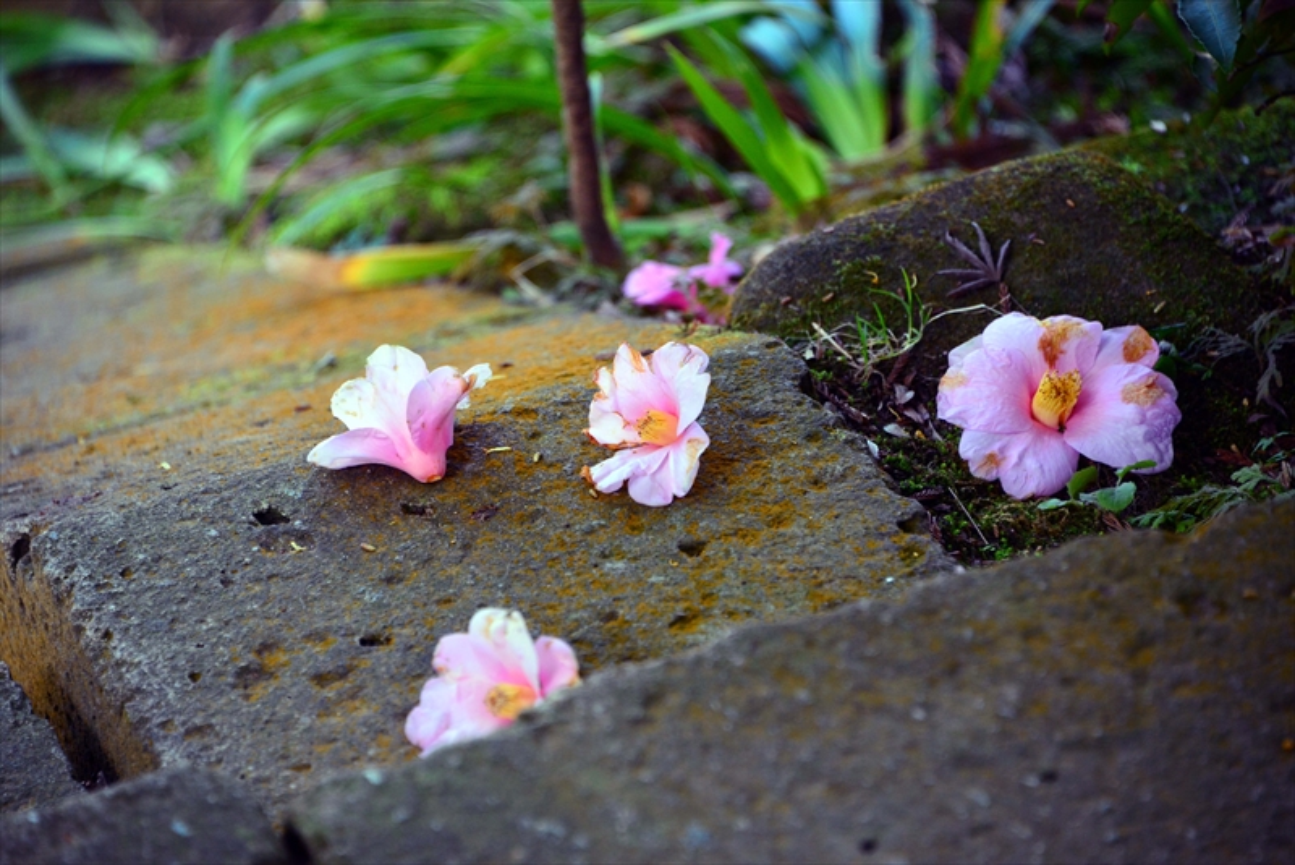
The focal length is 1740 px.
The pale pink petal located at (1020, 460) appears at a camera distance of 0.582 metres.
The pink camellia flower located at (1057, 400) has a depth from the camera of 0.581 metres.
The physical width of the pink camellia flower located at (1057, 400) comes out to 0.080 metres.
